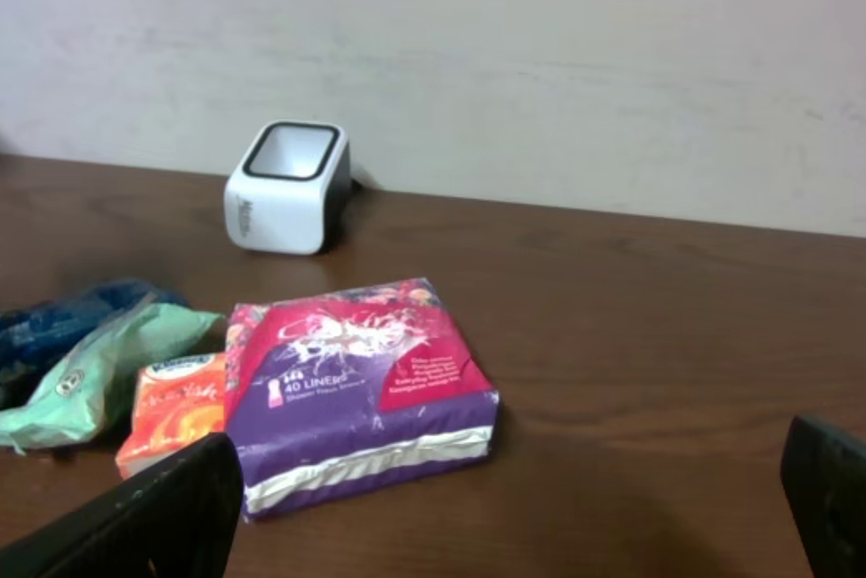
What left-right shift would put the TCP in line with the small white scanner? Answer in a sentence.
The lateral move that lines the hand up with the small white scanner is 0.183 m to the left.

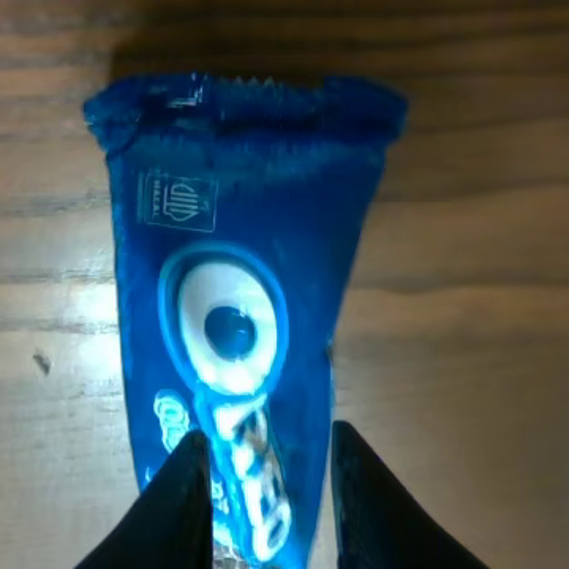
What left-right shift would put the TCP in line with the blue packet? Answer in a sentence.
The lateral move that lines the hand up with the blue packet is 0.002 m to the left.

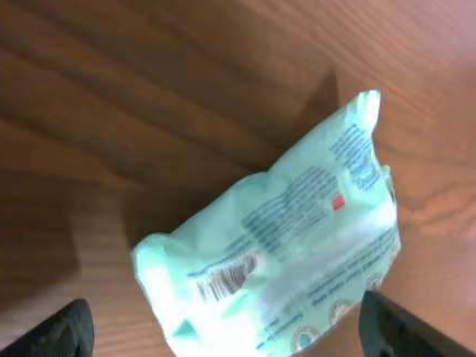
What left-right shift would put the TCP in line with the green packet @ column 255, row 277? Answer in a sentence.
The lateral move that lines the hand up with the green packet is 0.013 m to the right.

